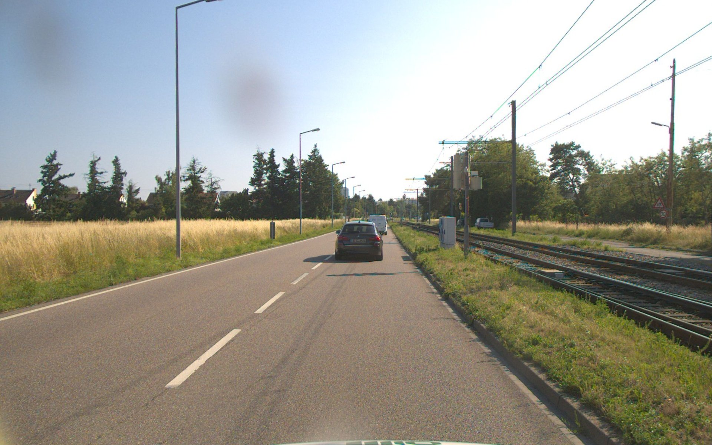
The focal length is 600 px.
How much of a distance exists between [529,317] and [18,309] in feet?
26.9

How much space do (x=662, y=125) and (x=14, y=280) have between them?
3938 cm

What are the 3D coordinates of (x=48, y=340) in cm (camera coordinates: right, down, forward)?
(-398, 148, 762)

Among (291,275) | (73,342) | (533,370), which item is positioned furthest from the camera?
(291,275)

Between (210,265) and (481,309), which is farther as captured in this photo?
(210,265)

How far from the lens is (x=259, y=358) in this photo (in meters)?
6.74

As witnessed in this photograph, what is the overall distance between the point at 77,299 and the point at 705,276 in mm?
16136

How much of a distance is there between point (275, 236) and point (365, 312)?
104 ft

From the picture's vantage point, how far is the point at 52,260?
14.1 m

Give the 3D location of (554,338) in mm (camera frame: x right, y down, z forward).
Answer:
(2190, 1293, 6805)

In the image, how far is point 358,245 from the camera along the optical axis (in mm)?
21871

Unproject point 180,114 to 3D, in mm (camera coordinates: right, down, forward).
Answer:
(-6210, -3393, 20456)

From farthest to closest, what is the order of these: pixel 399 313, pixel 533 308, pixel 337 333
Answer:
pixel 399 313
pixel 533 308
pixel 337 333

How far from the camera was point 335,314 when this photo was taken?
10016 millimetres

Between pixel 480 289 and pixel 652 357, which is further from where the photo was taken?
pixel 480 289

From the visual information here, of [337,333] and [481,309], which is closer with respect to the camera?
[337,333]

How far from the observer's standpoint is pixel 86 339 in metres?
7.75

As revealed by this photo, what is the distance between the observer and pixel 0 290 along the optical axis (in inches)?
457

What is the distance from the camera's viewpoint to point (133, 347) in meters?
7.26

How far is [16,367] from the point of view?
6.20 m

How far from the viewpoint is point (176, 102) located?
2022 cm

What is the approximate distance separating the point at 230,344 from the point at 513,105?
45827 mm

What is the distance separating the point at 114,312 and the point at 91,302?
1570 mm
